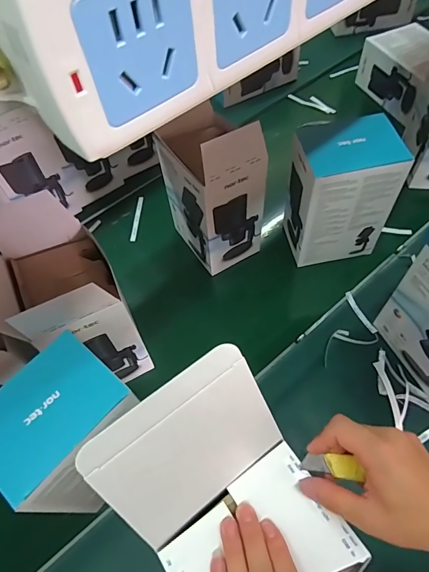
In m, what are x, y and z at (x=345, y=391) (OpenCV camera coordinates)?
(0.209, 0.168, 0.610)

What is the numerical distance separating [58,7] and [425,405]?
0.669 metres

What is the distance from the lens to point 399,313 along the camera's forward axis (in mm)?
580

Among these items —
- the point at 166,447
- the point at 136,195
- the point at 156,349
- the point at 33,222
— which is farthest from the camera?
the point at 136,195

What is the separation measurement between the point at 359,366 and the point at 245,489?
1.149 ft

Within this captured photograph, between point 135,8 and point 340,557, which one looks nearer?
point 135,8

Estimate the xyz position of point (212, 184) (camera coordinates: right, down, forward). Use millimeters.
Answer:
(-2, -148, 560)

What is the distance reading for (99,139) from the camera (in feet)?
0.373

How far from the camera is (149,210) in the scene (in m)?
0.850

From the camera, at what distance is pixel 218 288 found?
82.1cm

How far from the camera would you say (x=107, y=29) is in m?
0.095

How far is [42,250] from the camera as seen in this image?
0.528 m

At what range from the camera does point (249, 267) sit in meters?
0.825

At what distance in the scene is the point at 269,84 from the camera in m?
1.015

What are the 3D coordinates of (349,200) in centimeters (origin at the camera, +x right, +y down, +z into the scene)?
(21.3, -13.4, 60.3)

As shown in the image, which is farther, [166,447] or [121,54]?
[166,447]

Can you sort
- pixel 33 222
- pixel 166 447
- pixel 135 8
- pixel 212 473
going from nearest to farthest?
pixel 135 8 → pixel 166 447 → pixel 212 473 → pixel 33 222

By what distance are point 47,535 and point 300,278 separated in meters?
0.711

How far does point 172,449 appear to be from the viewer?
310 mm

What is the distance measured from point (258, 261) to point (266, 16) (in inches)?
27.82

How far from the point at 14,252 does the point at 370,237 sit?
59.4 cm

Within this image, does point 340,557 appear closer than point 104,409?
Yes

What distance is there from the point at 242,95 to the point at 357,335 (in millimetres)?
706
